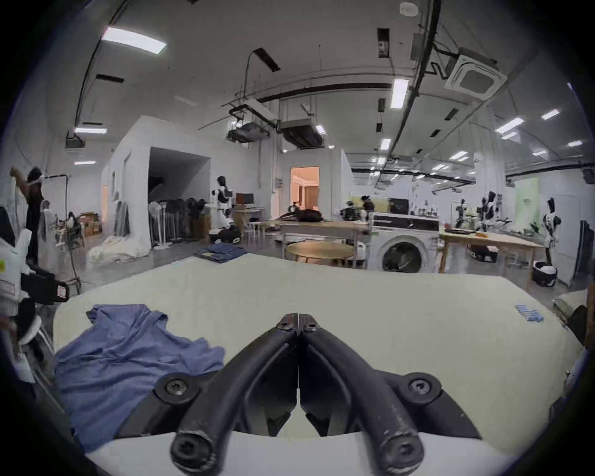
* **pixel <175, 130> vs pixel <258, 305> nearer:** pixel <258, 305>
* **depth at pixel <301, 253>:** 1.7 m
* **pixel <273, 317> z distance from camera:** 0.5 m
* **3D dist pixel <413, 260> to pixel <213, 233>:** 3.7 m
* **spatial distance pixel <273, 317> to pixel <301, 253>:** 1.2 m
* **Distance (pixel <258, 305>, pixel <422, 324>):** 0.5 m
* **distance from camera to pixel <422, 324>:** 0.4 m
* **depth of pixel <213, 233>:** 3.6 m
